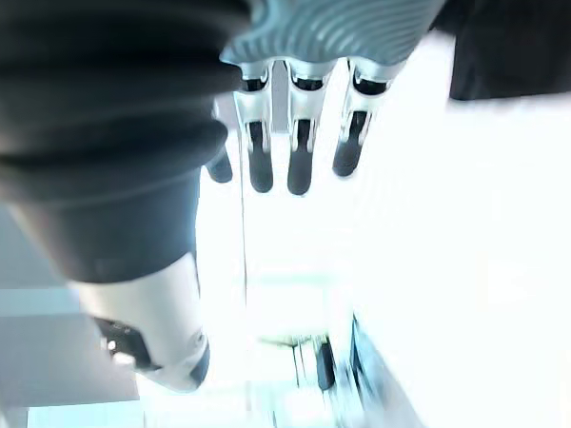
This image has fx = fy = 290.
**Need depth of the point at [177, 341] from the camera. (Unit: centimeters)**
Somewhere near 13.1 centimeters.

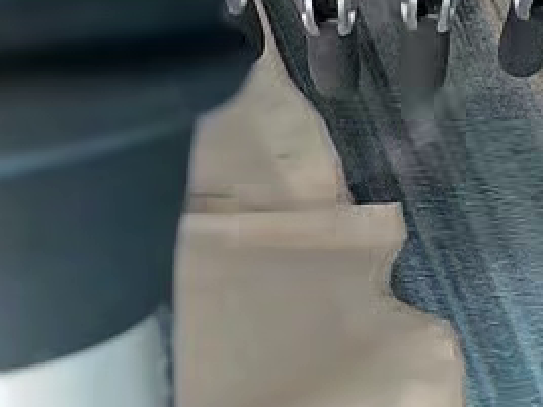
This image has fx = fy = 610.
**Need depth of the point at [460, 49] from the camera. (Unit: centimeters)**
Somewhere near 60.2 centimeters.

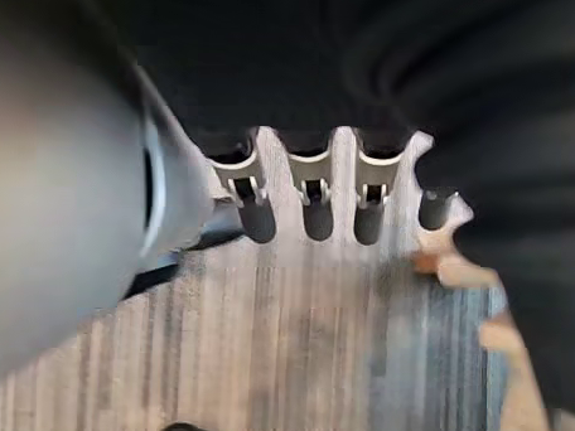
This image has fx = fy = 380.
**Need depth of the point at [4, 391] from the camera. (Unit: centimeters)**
Somewhere near 55.0 centimeters.

